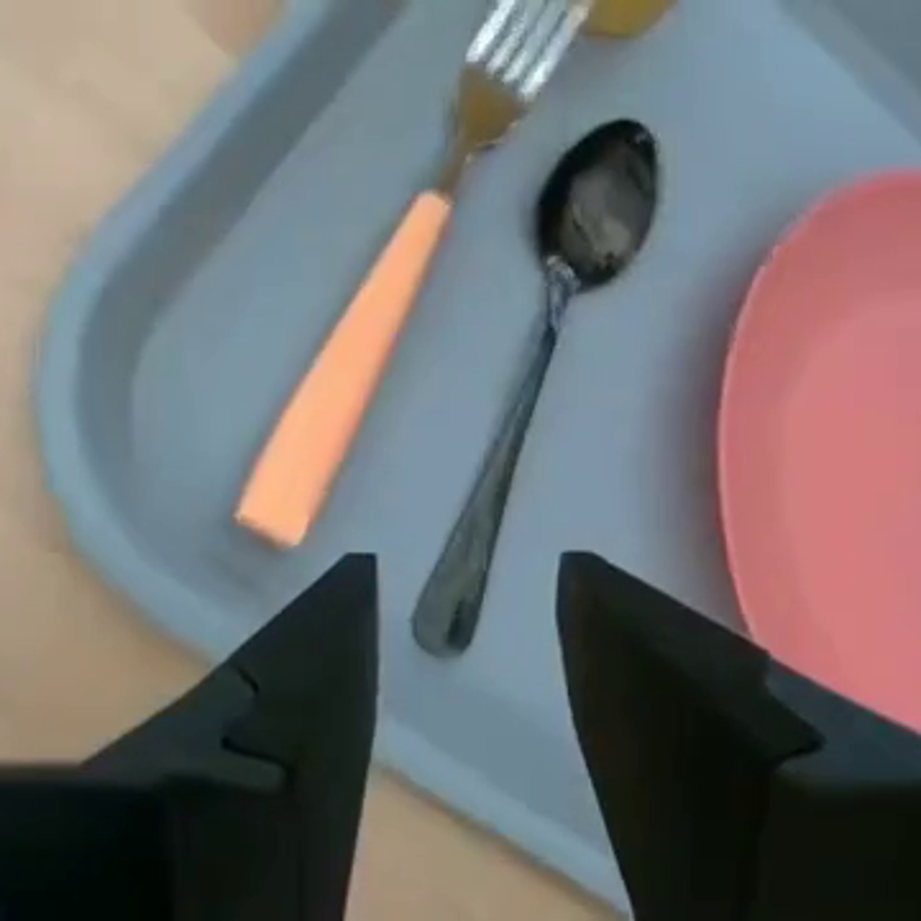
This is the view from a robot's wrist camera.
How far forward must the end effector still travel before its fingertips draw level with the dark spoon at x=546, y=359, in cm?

Around 15.1 centimeters forward.

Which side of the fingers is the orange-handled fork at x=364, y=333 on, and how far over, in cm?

2.1 centimeters left or so.

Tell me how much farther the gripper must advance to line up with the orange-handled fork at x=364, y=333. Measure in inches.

5.0 inches along the approach axis.

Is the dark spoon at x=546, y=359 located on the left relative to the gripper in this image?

No.

